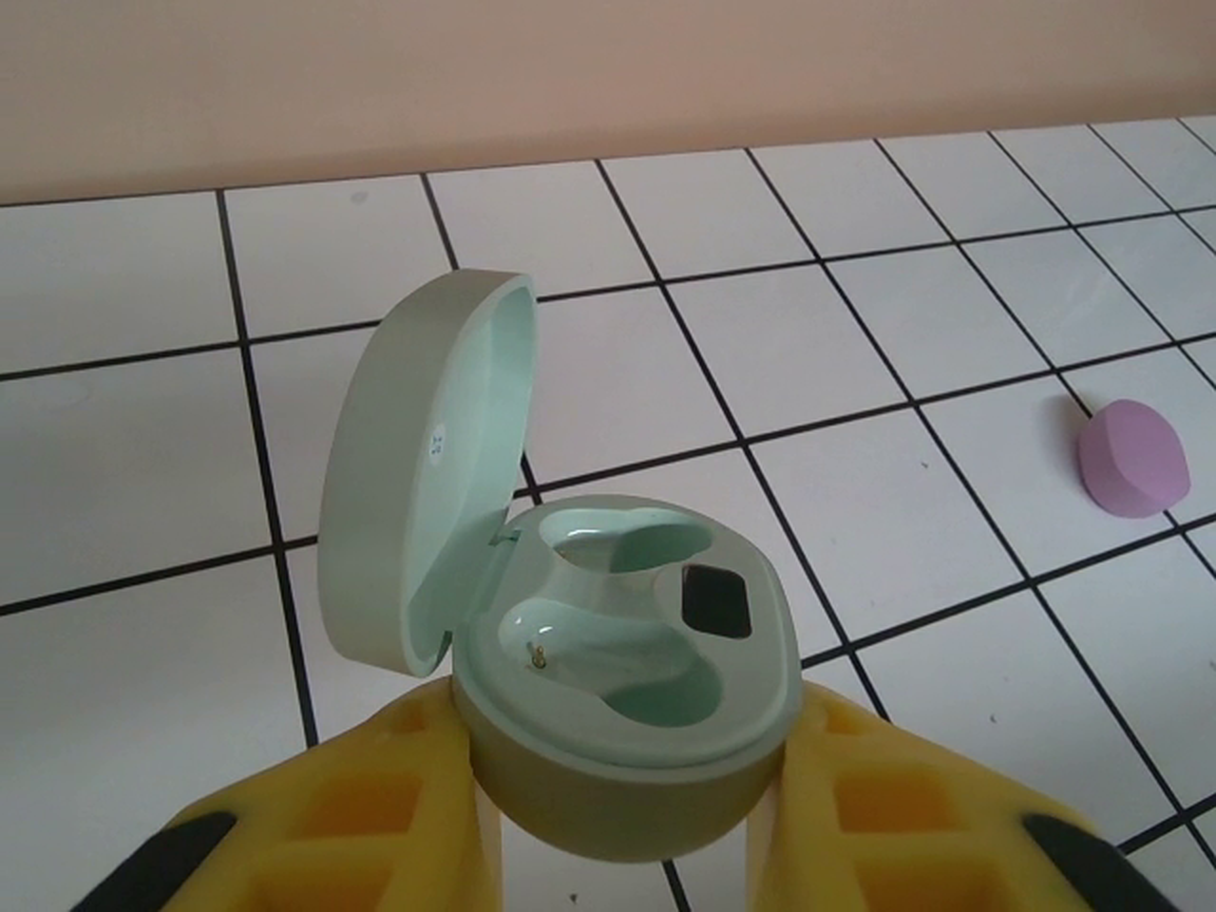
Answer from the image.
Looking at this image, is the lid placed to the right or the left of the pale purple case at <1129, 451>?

Left

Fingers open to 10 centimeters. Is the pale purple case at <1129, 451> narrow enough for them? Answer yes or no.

Yes

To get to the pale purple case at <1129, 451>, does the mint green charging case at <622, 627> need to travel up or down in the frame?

Up

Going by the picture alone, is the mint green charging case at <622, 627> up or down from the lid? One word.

Down

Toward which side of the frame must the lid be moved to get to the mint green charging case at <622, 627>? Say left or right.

Right

